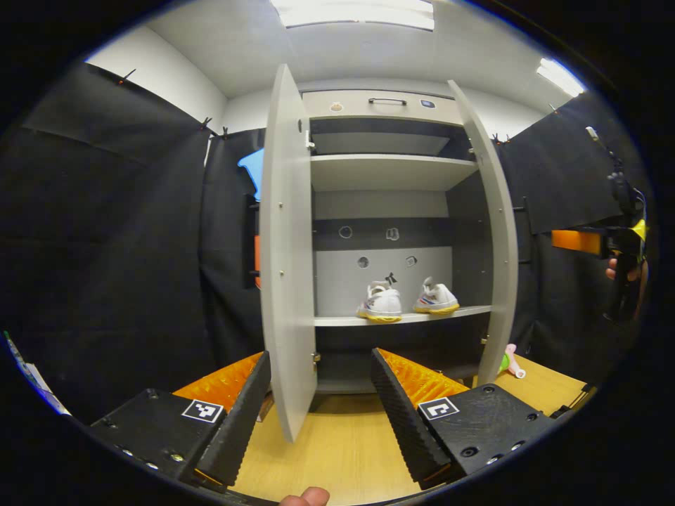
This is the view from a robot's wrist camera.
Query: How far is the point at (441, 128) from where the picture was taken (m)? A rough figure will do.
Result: 0.54
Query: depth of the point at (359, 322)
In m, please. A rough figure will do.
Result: 0.46
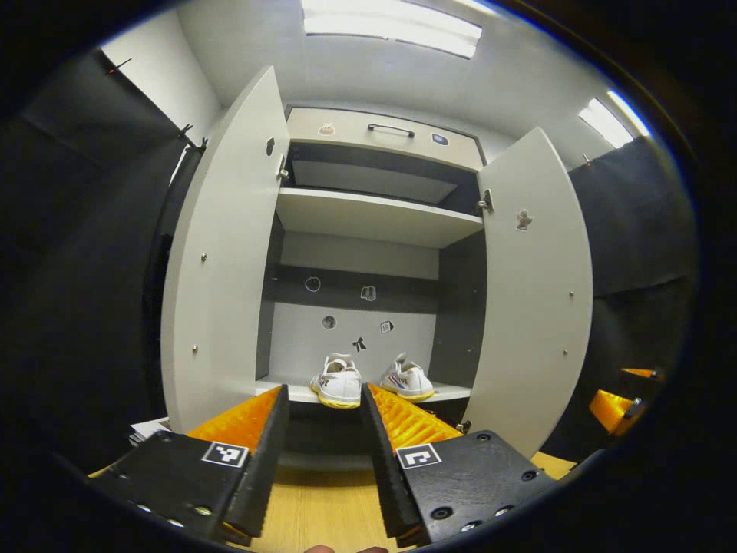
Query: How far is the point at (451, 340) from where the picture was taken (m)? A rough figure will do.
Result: 0.62
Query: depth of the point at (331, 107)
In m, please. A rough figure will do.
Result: 0.50
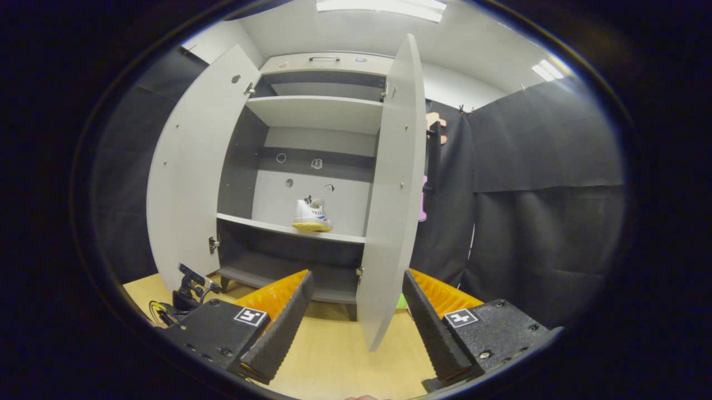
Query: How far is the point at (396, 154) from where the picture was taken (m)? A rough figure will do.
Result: 0.28
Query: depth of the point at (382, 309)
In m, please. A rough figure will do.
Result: 0.22
